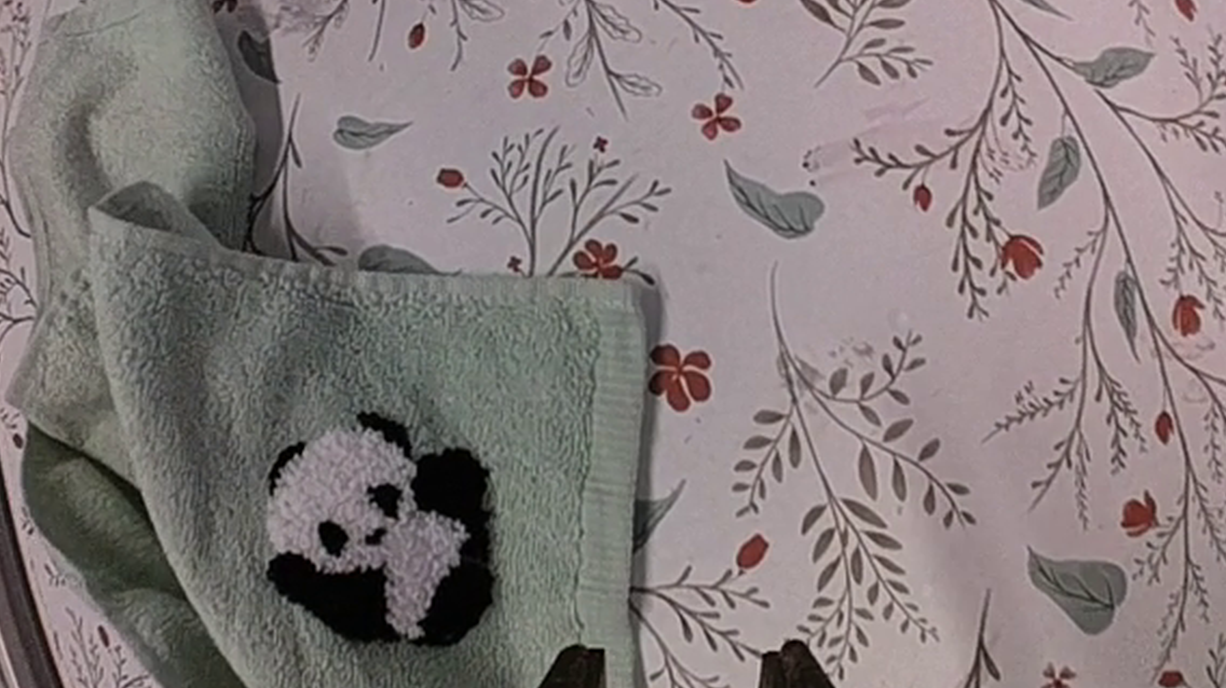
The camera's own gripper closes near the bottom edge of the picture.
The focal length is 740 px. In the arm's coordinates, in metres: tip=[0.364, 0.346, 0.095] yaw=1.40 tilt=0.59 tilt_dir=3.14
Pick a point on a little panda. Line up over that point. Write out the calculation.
Little panda: pixel (378, 529)
Spot straight below the gripper: (718, 554)
Error right in the image ≈ -0.081 m
Error up in the image ≈ 0.008 m
Image right, in the arm's axes = (cos(yaw), sin(yaw)) = (cos(1.40), sin(1.40)) = (0.170, 0.985)
Image up, in the arm's axes = (-sin(yaw), cos(yaw)) = (-0.985, 0.170)
Move = error right × image right + error up × image up = -0.081 × (0.170, 0.985) + 0.008 × (-0.985, 0.170) = (-0.022, -0.078) m
Goal = tip + move = (0.364, 0.346) + (-0.022, -0.078) = (0.342, 0.268) m
Distance to move = √((-0.022)² + (-0.078)²) = 0.081 m
Lined up before the move (within 0.02 m)? 0.081 ≥ 0.02, so no
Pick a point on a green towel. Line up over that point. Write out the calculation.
Green towel: pixel (197, 372)
Spot straight below the gripper: (718, 554)
Error right in the image ≈ -0.126 m
Error up in the image ≈ 0.046 m
Image right, in the arm's axes = (cos(yaw), sin(yaw)) = (cos(1.40), sin(1.40)) = (0.170, 0.985)
Image up, in the arm's axes = (-sin(yaw), cos(yaw)) = (-0.985, 0.170)
Move = error right × image right + error up × image up = -0.126 × (0.170, 0.985) + 0.046 × (-0.985, 0.170) = (-0.067, -0.116) m
Goal = tip + move = (0.364, 0.346) + (-0.067, -0.116) = (0.297, 0.230) m
Distance to move = √((-0.067)² + (-0.116)²) = 0.134 m
Lined up before the move (within 0.02 m)? 0.134 ≥ 0.02, so no
